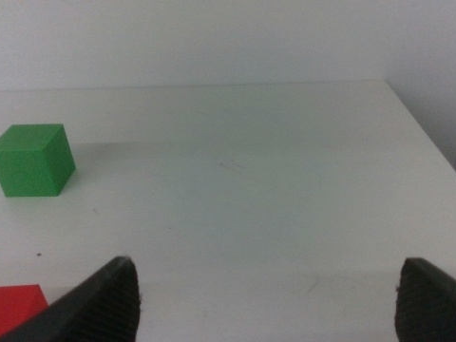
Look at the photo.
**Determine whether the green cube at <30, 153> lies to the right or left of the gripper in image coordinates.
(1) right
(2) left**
(2)

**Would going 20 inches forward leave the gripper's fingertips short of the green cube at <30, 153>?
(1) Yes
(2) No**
(2)

